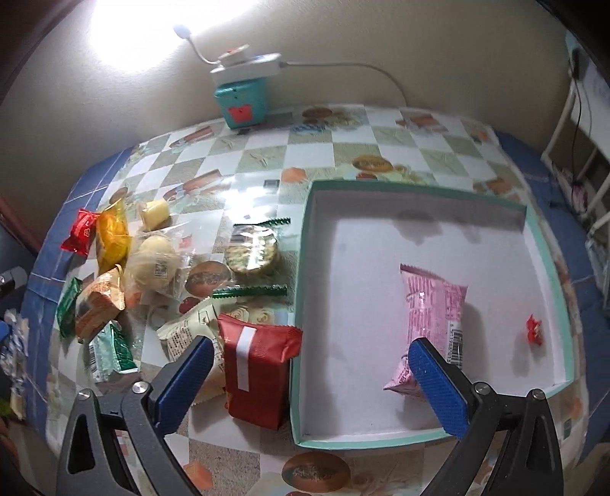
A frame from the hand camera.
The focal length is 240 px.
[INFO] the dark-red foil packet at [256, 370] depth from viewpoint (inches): 5.2
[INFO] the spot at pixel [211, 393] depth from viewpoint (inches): 6.1
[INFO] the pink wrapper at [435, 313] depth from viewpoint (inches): 5.6
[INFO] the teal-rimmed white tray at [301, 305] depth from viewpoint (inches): 6.9
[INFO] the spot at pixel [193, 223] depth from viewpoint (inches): 9.8
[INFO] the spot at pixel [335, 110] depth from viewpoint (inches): 13.7
